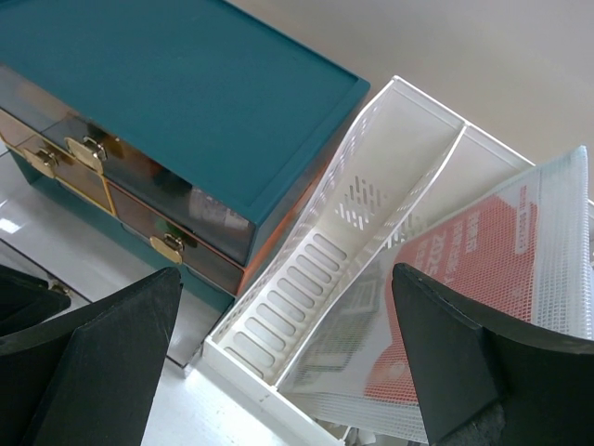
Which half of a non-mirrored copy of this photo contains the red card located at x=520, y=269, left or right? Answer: right
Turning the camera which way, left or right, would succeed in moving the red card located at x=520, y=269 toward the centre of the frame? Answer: right
